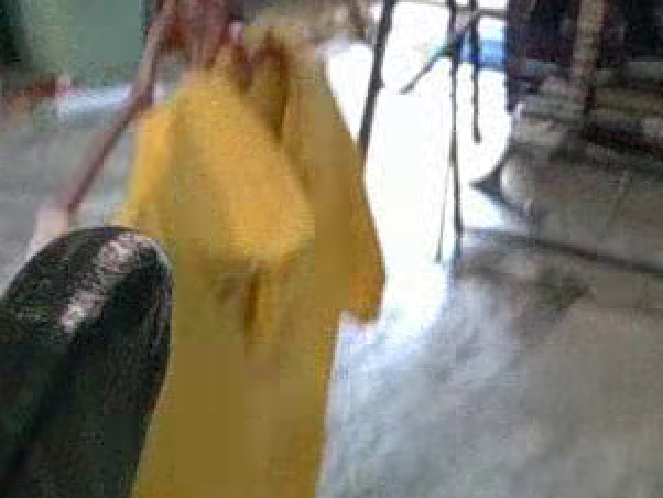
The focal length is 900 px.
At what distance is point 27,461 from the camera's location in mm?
66

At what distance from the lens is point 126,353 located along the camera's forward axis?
0.281 ft

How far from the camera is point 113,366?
0.082 m

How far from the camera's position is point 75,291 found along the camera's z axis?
0.083 metres

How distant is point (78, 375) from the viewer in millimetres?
74
